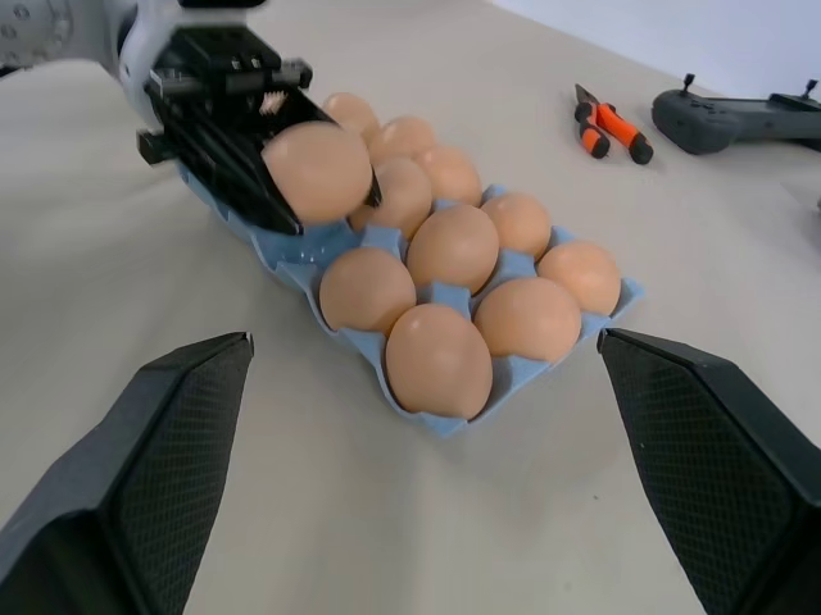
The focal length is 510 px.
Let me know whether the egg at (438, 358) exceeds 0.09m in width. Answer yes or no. no
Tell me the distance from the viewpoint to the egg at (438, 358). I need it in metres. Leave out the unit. 0.189
